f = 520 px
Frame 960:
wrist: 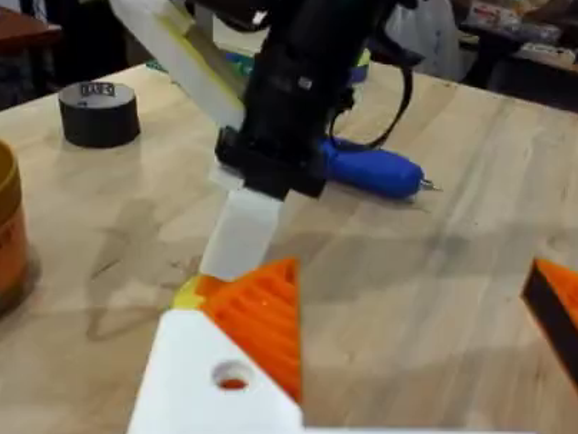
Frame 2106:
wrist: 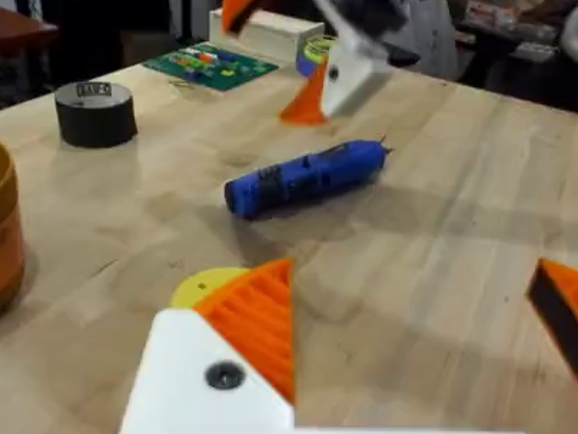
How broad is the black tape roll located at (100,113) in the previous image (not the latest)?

A grasp on the black tape roll located at (100,113) in the previous image (not the latest) requires a jaw opening of about 8.1 centimetres.

